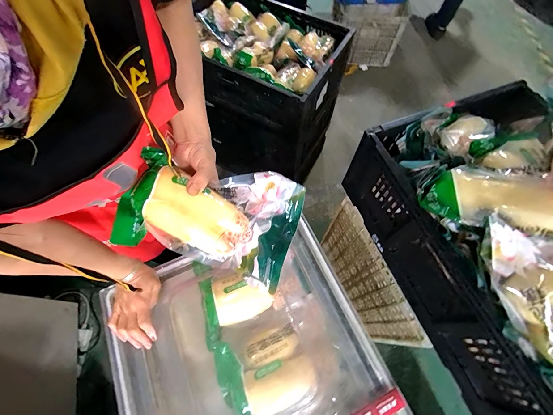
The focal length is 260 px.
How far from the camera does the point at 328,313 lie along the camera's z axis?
0.530 metres

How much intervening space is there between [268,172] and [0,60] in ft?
0.960

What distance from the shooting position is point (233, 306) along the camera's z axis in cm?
51.0

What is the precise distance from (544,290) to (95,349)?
1.321 meters

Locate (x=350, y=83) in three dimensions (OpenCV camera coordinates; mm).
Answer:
(474, -798, 1676)

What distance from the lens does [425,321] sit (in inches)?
21.76

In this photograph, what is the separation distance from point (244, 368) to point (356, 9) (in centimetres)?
190.8

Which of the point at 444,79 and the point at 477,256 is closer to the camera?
the point at 477,256

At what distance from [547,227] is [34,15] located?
0.534m

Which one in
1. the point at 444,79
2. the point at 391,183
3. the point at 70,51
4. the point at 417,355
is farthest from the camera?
the point at 444,79

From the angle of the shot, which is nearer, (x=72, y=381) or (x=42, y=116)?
(x=42, y=116)

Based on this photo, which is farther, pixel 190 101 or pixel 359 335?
pixel 359 335

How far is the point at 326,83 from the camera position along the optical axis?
0.915 meters

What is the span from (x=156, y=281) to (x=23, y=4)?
0.472m

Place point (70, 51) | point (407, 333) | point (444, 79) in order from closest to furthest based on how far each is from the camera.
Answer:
1. point (70, 51)
2. point (407, 333)
3. point (444, 79)

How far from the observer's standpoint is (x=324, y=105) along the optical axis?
40.81 inches

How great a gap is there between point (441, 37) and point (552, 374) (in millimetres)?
2108

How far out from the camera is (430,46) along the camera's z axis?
1.713 meters

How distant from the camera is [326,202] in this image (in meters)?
1.349

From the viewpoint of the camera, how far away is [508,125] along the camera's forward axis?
0.583 meters

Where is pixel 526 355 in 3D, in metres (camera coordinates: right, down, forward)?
(0.338, 0.200, 0.351)

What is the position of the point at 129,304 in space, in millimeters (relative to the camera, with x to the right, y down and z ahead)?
(-273, 181, 483)

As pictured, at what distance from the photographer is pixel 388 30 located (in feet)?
5.021
